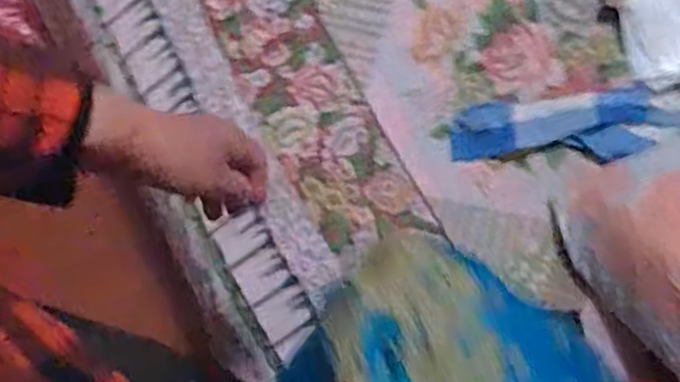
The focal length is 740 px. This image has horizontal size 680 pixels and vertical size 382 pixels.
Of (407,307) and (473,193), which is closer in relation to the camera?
(407,307)

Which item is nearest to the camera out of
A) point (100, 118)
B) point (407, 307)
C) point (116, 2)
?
point (407, 307)

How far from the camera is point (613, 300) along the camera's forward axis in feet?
2.61

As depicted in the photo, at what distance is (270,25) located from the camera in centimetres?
94.0

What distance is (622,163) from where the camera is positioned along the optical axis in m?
0.81

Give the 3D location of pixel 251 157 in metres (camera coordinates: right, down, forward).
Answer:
(-0.064, -0.024, 0.562)

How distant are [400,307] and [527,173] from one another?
0.55m

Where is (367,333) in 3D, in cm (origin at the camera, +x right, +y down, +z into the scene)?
(1.4, 7.0, 35.7)

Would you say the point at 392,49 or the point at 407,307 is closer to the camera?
the point at 407,307

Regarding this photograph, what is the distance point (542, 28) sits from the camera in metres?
0.91

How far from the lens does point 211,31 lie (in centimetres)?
94.7

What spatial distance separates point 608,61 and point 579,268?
254 millimetres

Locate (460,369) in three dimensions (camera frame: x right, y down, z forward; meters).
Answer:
(0.062, 0.091, 0.371)

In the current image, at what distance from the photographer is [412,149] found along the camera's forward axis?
89.4 cm

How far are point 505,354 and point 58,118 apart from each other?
284mm

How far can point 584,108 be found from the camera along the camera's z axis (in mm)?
860

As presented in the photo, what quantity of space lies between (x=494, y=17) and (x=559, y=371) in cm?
60.8

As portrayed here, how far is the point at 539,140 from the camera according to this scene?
0.87m

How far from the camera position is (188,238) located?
91.3cm

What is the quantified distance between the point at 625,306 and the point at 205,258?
1.603ft

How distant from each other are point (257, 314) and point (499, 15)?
46.5cm

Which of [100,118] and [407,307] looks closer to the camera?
[407,307]

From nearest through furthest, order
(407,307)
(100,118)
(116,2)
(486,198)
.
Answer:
1. (407,307)
2. (100,118)
3. (486,198)
4. (116,2)
